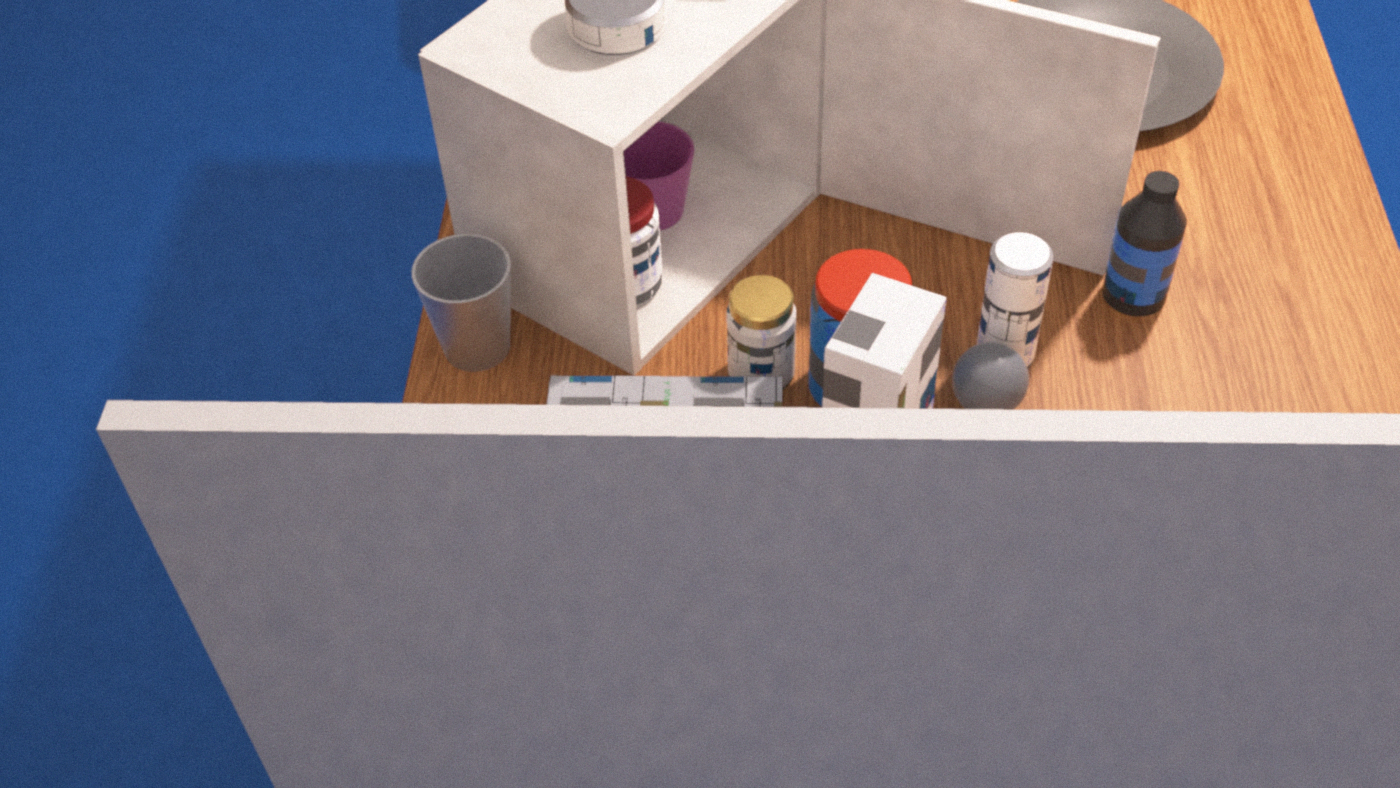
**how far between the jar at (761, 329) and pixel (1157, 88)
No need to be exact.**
0.6 metres.

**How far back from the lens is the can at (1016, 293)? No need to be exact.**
1.3 metres.

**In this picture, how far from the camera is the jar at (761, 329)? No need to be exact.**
1.4 metres.

